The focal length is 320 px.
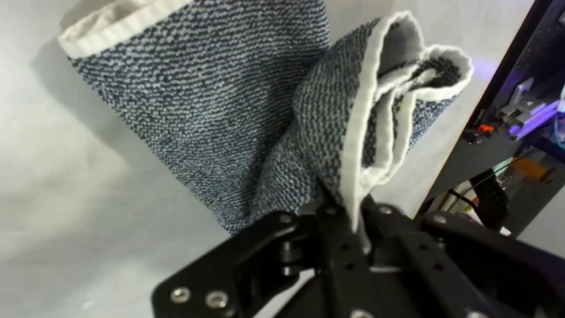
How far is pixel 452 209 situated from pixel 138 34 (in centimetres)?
218.9

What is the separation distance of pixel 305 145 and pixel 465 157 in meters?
0.57

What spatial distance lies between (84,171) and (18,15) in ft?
0.29

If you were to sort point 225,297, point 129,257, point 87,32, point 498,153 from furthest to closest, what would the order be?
point 498,153, point 129,257, point 87,32, point 225,297

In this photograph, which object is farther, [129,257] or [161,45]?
[129,257]

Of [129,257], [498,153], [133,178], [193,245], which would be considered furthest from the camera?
[498,153]

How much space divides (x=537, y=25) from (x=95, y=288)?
1.937 ft

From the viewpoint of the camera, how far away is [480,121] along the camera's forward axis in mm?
530

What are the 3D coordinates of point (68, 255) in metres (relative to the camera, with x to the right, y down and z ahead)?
(-0.151, 0.067, 0.227)

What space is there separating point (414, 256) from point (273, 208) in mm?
94

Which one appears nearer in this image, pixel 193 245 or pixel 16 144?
pixel 16 144

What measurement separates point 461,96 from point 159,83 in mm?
381

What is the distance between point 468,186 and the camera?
1815 mm

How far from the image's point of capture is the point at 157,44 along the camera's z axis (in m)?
0.14

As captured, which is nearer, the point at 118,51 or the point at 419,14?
the point at 118,51

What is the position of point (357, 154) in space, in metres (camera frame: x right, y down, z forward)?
(0.030, -0.002, 0.130)

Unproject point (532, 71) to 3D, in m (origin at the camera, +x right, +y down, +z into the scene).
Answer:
(0.397, -0.141, 0.517)

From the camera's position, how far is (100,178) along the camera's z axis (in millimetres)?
205

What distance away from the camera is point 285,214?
12.1cm

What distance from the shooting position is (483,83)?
41.3 cm

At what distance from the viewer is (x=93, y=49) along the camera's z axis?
128 millimetres

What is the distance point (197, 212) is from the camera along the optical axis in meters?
0.27

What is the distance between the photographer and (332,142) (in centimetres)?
13.8
